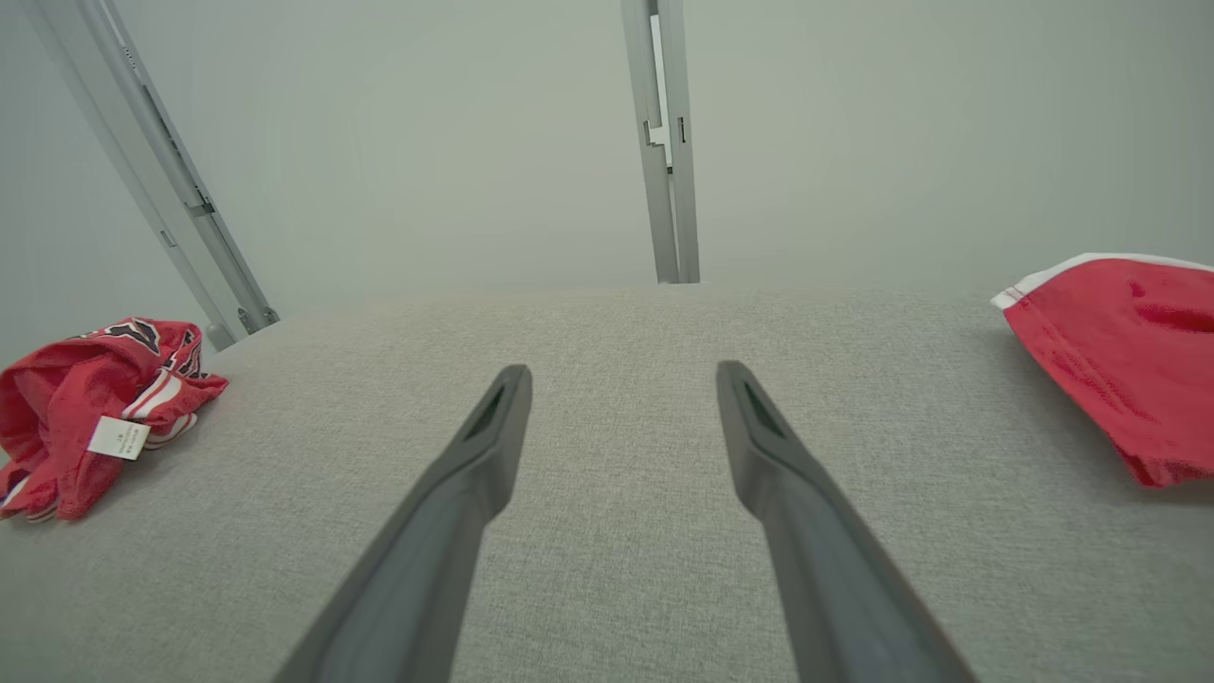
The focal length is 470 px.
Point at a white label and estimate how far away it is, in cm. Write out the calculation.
Pixel: (119, 434)
Opposite edges: (94, 433), (143, 443)
Size in pixels = √((143 - 94)² + (443 - 433)²) = 50 px
Real size ≈ 3.4 cm
Depth = focal length · real size / size in pixels = 470 · 3.4 / 50 = 32.0 cm
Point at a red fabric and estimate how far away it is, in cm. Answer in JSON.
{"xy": [124, 373], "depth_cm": 36.3}
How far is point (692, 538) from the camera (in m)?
0.226
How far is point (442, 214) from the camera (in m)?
0.876
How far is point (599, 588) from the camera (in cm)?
21.5
